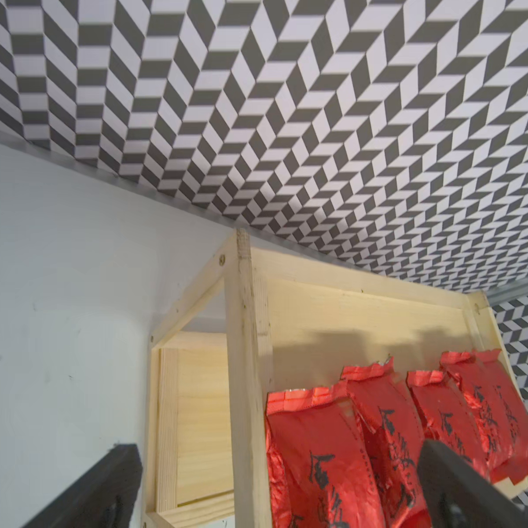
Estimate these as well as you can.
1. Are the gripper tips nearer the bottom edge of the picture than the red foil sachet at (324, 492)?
No.
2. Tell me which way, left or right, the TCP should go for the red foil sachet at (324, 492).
Should be right.
